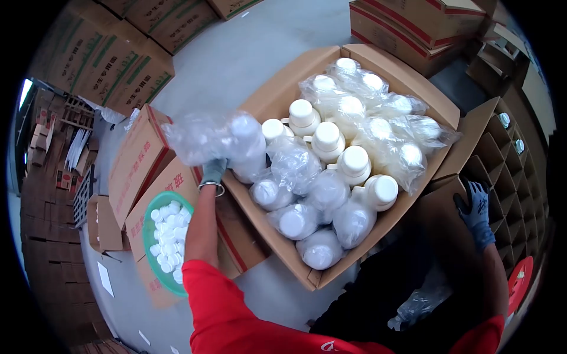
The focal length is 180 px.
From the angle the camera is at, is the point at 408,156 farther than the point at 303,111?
No

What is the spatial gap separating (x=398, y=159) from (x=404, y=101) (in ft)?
0.67

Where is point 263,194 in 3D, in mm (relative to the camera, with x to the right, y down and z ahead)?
(-64, 55, 548)

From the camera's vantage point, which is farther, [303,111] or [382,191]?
[303,111]

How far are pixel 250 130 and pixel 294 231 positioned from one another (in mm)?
306

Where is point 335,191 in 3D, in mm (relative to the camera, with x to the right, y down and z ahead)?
(140, 43, 483)

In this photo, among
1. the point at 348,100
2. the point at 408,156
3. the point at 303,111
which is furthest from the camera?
the point at 303,111

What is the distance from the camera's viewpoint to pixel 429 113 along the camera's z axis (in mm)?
429

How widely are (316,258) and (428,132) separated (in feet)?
1.63

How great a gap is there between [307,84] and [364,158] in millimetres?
324

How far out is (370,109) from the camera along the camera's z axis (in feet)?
1.68

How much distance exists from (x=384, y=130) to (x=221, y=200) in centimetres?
64.7

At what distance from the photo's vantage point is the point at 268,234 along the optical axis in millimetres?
536

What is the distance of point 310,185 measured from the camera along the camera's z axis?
1.787ft

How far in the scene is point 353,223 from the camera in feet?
1.42

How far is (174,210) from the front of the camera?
53.9 cm

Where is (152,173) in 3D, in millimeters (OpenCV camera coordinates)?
(-642, -11, 711)

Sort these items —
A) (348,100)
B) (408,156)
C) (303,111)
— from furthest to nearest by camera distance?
1. (303,111)
2. (348,100)
3. (408,156)

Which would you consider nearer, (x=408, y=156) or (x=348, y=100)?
(x=408, y=156)

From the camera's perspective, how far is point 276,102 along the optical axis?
24.24 inches

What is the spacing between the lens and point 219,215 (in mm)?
612

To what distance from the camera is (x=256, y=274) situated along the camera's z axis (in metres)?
0.73

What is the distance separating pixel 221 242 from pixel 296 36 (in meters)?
1.31
